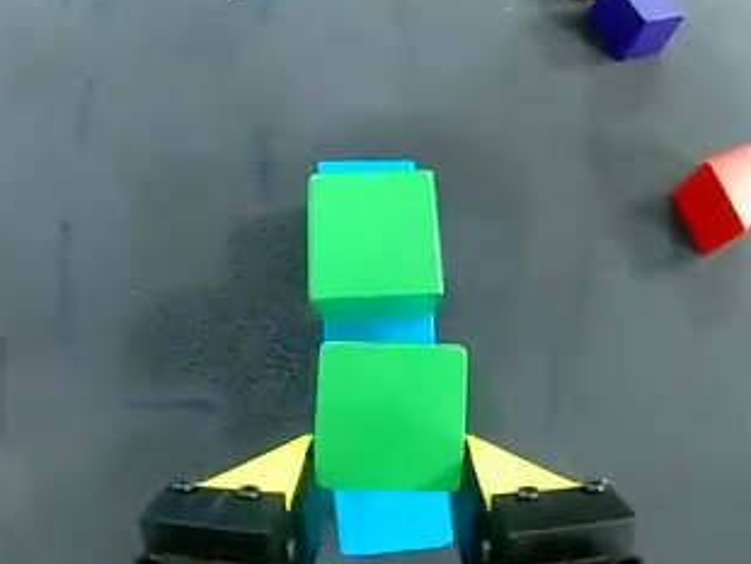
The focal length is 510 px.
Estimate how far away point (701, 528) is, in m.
0.146
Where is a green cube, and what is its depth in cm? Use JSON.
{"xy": [388, 398], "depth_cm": 10.0}
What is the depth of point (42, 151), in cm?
18.6
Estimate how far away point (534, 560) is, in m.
0.068
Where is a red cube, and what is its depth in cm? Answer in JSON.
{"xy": [732, 192], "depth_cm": 15.6}
